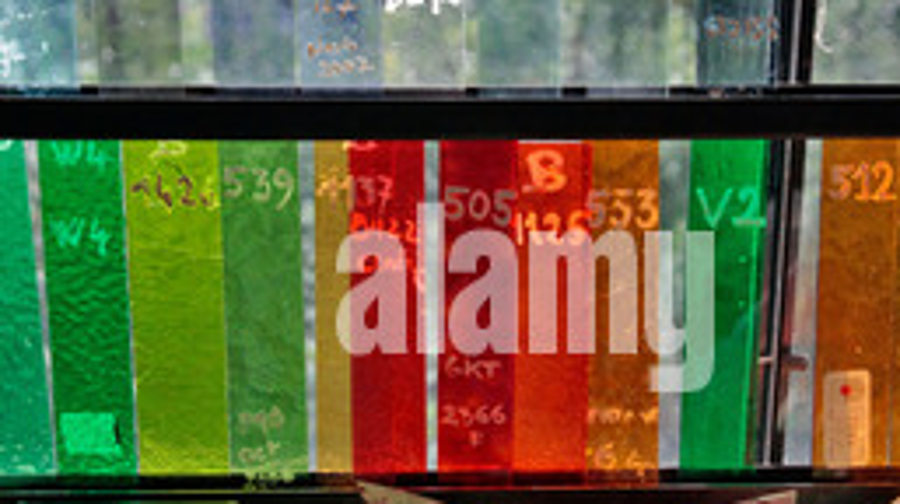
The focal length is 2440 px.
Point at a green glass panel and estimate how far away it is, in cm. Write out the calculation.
Pixel: (264, 306)
Endpoints: (257, 141), (271, 474)
Span in the image = √((271 - 257)² + (474 - 141)²) = 333 px
Physical span ≈ 20.2 cm
Distance from the camera = focal length × physical span / span in the image = 2440 × 20.2 / 333 = 148.0 cm
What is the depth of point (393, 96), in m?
1.44
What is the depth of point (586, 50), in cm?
145.0
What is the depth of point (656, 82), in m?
1.45
